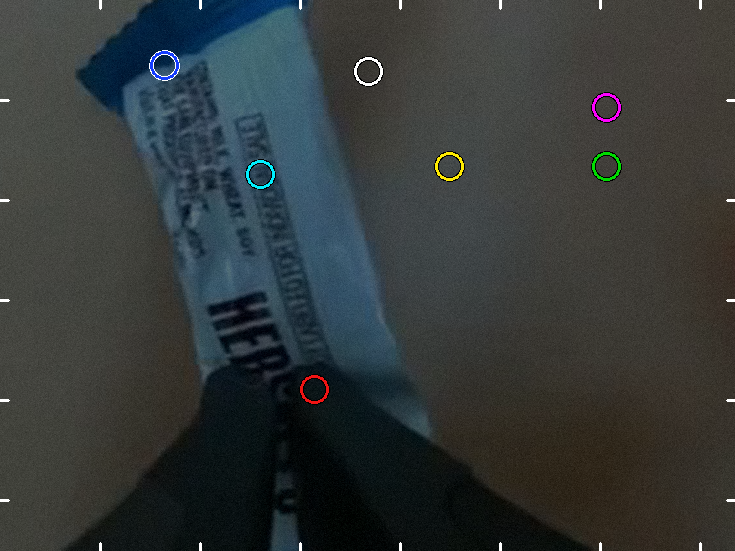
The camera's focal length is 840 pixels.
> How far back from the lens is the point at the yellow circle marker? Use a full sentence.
The distance from the camera to the point at the yellow circle marker is 12.0 cm.
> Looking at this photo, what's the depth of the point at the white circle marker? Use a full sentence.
Judging by eye, the point at the white circle marker is 11.9 cm from the camera.
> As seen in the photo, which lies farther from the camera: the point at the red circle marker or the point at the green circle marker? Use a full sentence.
Of the point at the red circle marker and the point at the green circle marker, the camera is farther from the point at the green circle marker.
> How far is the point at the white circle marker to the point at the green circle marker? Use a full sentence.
In the real scene, the point at the white circle marker and the point at the green circle marker are separated by 3.5 cm, point to point.
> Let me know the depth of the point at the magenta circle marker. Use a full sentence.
The estimated depth of the point at the magenta circle marker from the camera is 12.3 cm.
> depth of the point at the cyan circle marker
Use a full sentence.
From the lens, the point at the cyan circle marker is about 10.2 cm away.
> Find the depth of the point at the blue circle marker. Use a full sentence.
The image puts the point at the blue circle marker at a depth of 10.4 cm.
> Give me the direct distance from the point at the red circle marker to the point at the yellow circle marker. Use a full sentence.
The real-world distance between the point at the red circle marker and the point at the yellow circle marker is approximately 3.9 cm.
